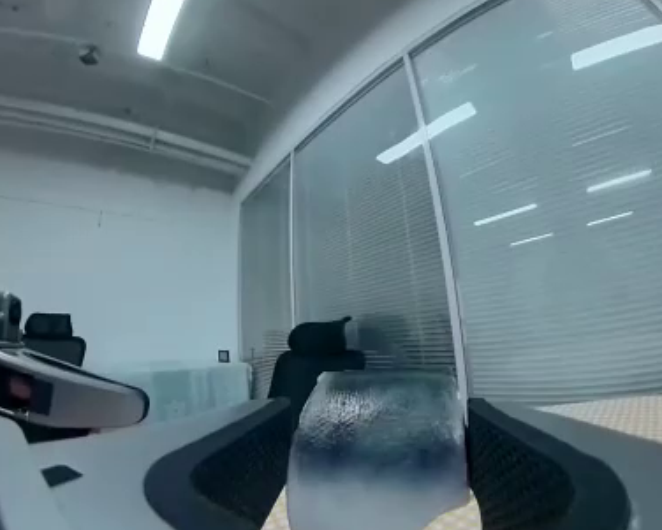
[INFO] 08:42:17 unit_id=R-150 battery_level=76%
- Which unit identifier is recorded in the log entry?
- The recorded unit identifier is R-150.
- So how far away from us is the spot at pixel (293, 478) in this picture, in centimeters? A rough figure will do.
- It's roughly 8 cm from the lens.
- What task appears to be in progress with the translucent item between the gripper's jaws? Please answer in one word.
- Grasping
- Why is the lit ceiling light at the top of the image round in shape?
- It is rectangular, not round.
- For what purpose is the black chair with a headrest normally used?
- Sitting at a desk
